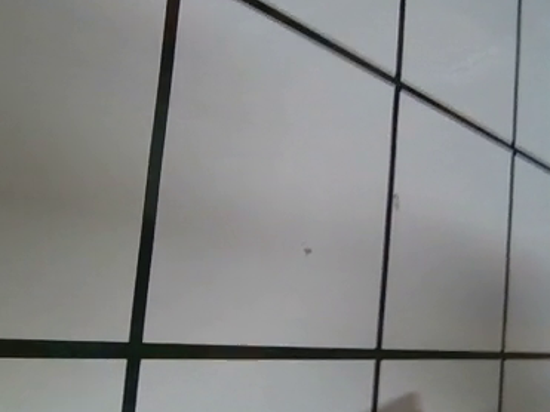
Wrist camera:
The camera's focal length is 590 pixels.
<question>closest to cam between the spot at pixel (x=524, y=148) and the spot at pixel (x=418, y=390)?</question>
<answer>The spot at pixel (x=418, y=390).</answer>
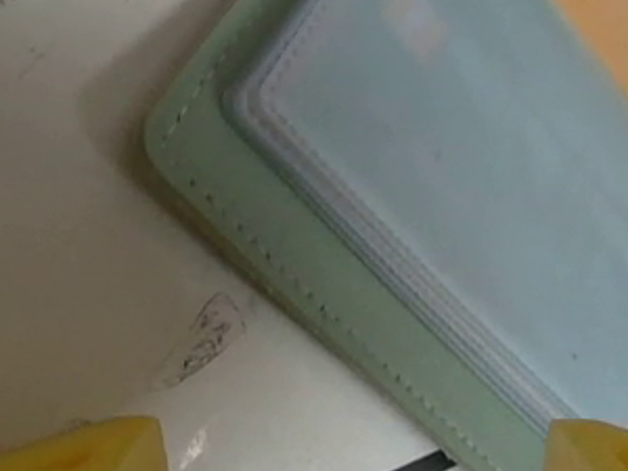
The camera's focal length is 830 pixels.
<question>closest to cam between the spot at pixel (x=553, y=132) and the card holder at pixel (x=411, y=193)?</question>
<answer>The card holder at pixel (x=411, y=193).</answer>
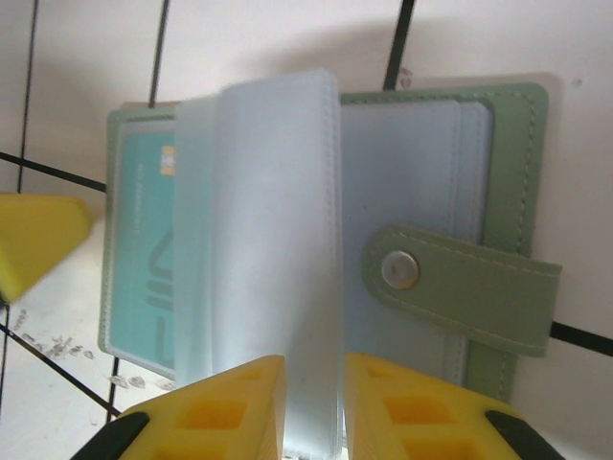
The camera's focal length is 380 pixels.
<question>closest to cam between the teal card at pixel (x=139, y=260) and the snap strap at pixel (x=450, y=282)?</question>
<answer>The snap strap.</answer>
